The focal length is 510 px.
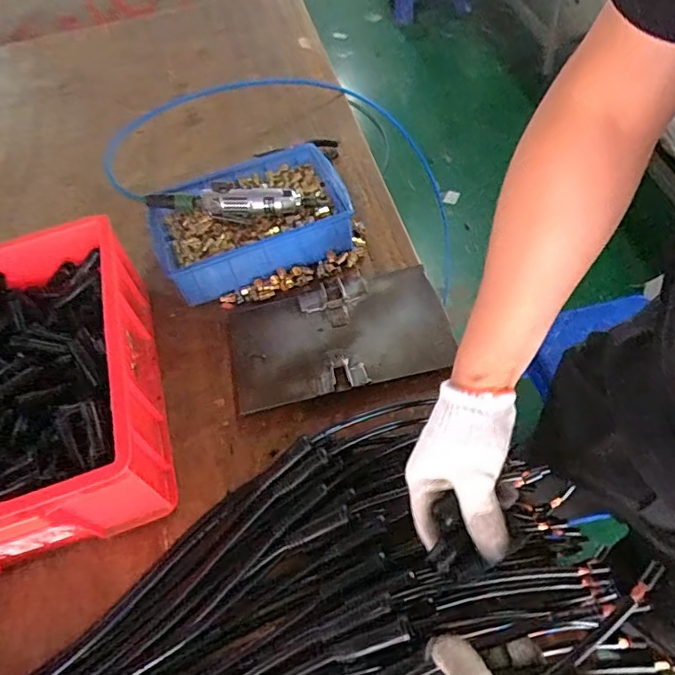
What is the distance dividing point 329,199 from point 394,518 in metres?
0.497

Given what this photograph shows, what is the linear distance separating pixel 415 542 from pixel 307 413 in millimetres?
213

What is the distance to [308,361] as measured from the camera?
0.689 m

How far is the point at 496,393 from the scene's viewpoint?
0.412 m

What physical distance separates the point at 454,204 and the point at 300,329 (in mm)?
1391

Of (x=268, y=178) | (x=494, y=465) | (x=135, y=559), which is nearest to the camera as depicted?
(x=494, y=465)

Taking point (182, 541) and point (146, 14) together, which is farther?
point (146, 14)

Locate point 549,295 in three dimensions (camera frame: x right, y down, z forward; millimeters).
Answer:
(171, -34, 415)

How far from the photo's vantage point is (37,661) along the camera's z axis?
503mm

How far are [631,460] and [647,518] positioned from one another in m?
0.065

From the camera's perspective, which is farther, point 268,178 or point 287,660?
point 268,178

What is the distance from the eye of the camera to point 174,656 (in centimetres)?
50.2

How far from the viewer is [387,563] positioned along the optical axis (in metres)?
0.501

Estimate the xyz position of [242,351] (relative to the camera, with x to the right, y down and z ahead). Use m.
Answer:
(-0.133, 0.019, 0.720)

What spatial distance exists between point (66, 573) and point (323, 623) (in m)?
0.299

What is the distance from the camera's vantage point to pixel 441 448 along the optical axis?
0.411 metres

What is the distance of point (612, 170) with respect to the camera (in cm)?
37.6

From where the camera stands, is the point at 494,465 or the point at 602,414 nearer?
the point at 494,465

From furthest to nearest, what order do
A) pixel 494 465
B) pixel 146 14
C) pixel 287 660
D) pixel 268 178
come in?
pixel 146 14, pixel 268 178, pixel 287 660, pixel 494 465

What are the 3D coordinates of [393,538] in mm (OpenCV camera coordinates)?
(57, 203, 517)

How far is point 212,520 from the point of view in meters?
0.582

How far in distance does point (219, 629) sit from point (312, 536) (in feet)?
0.422

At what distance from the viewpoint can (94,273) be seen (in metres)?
0.717
